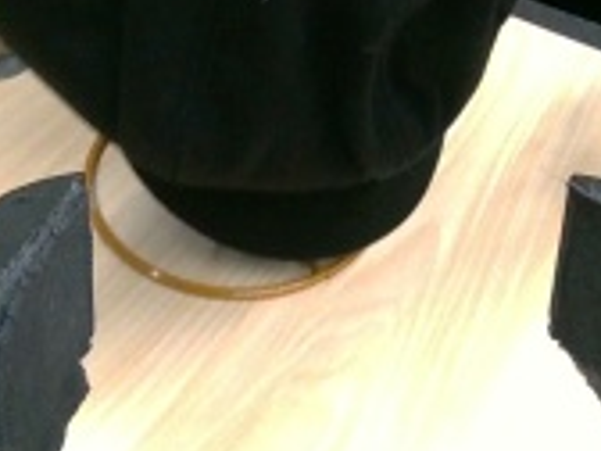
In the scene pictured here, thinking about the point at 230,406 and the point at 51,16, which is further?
the point at 230,406

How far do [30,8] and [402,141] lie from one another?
13.6 centimetres

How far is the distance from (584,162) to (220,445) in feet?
0.908

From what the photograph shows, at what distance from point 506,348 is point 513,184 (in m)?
0.113

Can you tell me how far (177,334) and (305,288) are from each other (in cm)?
6.7

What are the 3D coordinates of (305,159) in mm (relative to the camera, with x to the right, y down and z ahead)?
(1, -23, 266)

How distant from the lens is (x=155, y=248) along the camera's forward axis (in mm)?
385

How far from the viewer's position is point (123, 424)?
0.322m

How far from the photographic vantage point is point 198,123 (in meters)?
0.245

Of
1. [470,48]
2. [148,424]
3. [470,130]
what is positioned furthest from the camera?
[470,130]

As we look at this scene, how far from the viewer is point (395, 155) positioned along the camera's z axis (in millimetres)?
285

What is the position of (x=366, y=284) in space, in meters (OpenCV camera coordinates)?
(0.032, 0.028, 0.386)

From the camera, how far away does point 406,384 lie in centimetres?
35.2

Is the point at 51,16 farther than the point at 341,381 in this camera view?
No

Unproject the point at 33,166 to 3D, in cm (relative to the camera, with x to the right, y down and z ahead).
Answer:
(-14.5, -3.2, 41.1)

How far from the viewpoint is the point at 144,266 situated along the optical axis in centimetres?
37.3

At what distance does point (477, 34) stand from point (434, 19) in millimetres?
21

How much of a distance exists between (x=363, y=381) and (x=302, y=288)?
0.180ft

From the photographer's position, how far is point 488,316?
383 millimetres

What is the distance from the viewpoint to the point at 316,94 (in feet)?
0.811

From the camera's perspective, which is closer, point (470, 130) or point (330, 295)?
point (330, 295)

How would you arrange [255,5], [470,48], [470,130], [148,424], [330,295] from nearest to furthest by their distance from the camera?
[255,5]
[470,48]
[148,424]
[330,295]
[470,130]

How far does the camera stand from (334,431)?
33.3cm
